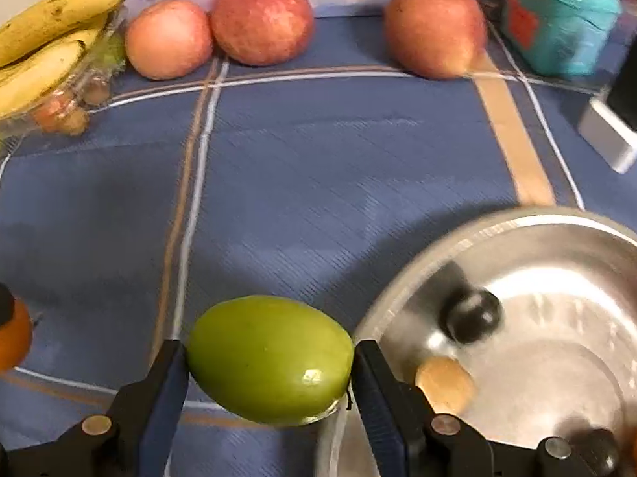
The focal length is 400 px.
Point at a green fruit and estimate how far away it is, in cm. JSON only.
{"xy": [270, 360], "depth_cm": 9.9}
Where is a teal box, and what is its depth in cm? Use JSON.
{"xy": [560, 20], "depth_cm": 18.8}
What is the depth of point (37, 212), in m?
0.26
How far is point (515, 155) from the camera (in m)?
0.20
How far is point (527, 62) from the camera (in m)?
0.24
